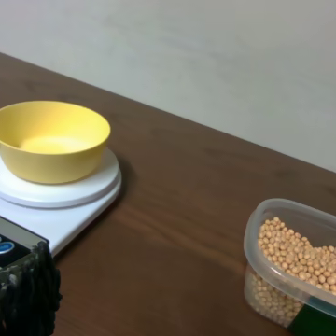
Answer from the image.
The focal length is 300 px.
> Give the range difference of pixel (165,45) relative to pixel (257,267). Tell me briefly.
Depth difference is 341 mm.
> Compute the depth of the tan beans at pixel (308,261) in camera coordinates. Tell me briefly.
About 257 mm from the camera.
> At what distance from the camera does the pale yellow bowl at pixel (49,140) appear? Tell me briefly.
The pale yellow bowl at pixel (49,140) sits about 373 mm away.
